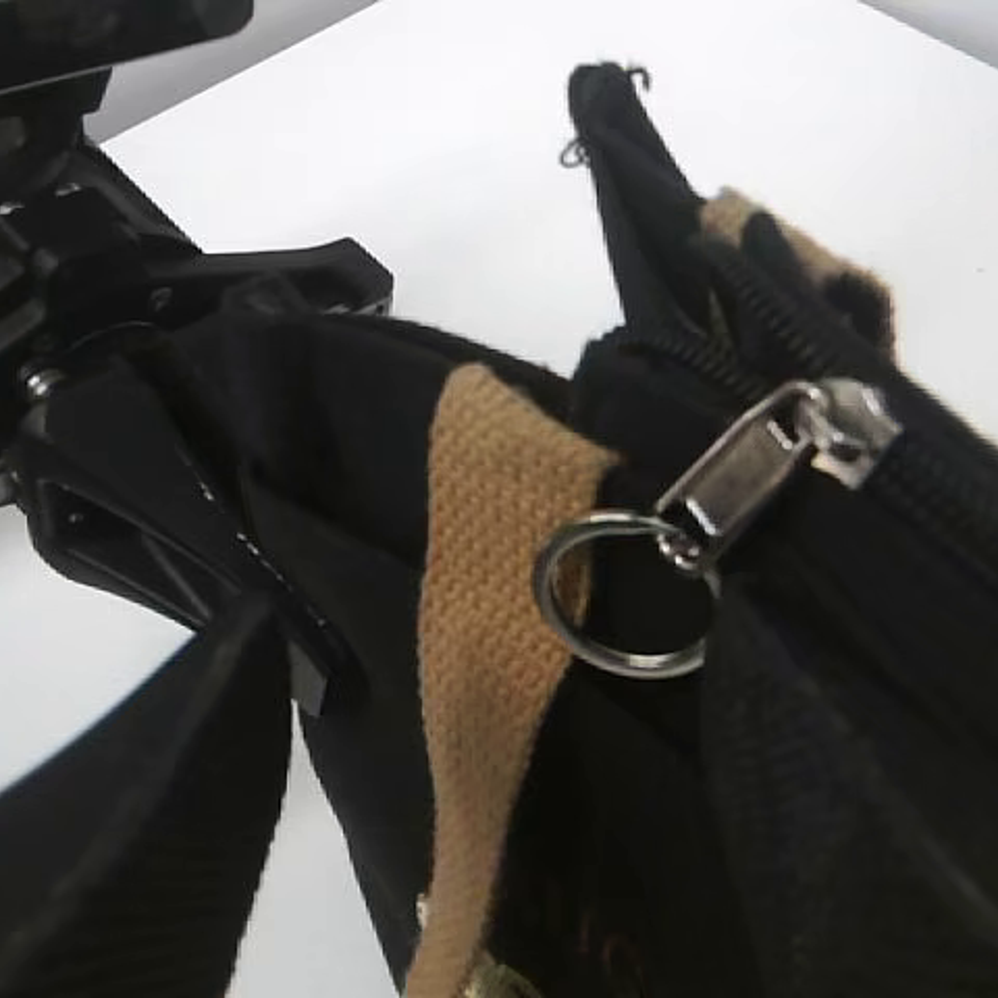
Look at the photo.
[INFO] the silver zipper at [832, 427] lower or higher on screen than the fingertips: higher
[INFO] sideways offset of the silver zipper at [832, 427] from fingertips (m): right 0.031
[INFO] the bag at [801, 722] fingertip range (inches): 1.6
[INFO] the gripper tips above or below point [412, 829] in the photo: above
